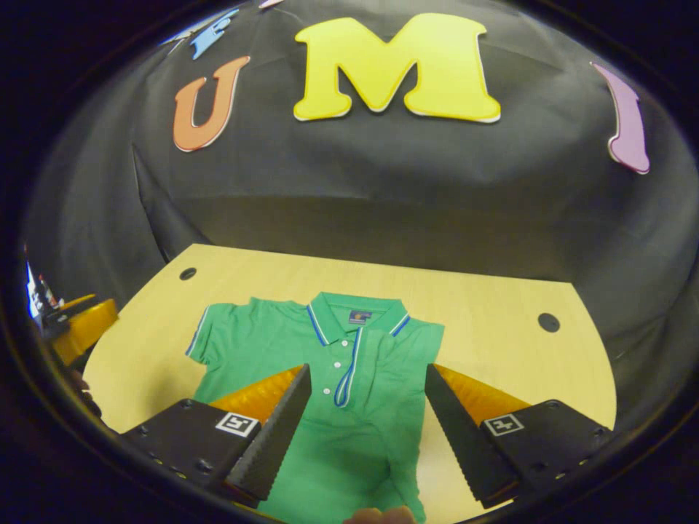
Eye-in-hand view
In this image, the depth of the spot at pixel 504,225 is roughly 0.35 m.
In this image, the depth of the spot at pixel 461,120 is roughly 0.26 m.
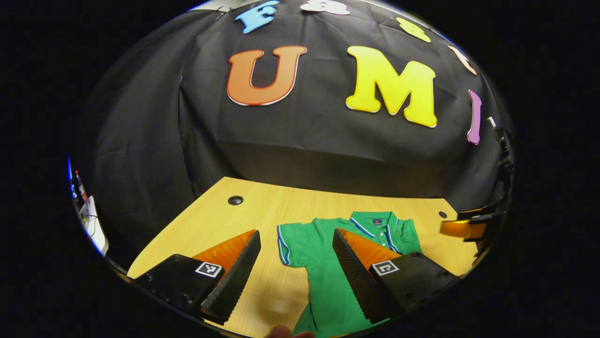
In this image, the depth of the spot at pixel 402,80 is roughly 0.32 m.
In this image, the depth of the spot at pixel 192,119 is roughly 0.47 m.
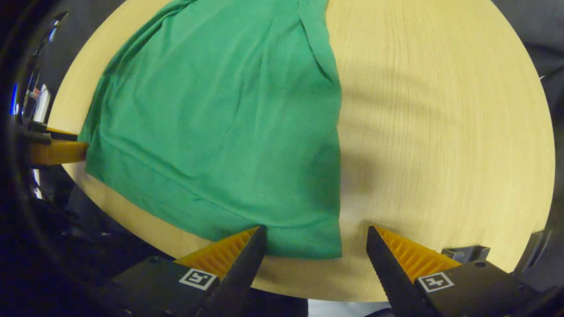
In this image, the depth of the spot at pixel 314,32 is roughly 0.17 m.
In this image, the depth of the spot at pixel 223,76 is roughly 0.17 m.
